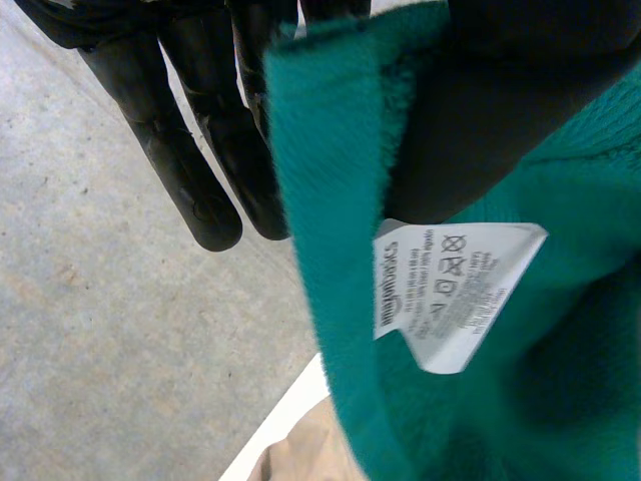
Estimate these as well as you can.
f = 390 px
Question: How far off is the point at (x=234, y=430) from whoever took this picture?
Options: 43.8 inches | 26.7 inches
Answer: 26.7 inches

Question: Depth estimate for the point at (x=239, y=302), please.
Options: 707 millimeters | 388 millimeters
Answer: 707 millimeters

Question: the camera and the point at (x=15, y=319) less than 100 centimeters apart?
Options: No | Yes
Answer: Yes

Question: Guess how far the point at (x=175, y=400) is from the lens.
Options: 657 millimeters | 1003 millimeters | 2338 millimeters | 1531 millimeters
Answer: 657 millimeters

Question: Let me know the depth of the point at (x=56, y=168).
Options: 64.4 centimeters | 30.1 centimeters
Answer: 64.4 centimeters

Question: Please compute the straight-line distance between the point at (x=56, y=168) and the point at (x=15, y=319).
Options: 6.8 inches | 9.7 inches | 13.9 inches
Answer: 9.7 inches

